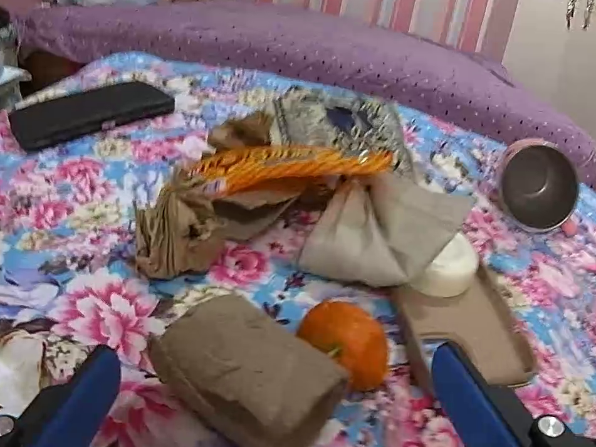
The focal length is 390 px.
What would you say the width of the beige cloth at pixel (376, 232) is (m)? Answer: Approx. 0.066 metres
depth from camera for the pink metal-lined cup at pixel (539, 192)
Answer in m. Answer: Approx. 0.293 metres
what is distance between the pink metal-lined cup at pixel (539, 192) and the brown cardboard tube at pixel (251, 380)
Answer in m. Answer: Approx. 0.323 metres
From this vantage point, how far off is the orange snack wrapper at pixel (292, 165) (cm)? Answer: Approx. 21.0 centimetres
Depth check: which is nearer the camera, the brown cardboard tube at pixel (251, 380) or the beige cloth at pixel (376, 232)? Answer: The brown cardboard tube
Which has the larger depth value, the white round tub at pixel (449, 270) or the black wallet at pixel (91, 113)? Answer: The black wallet
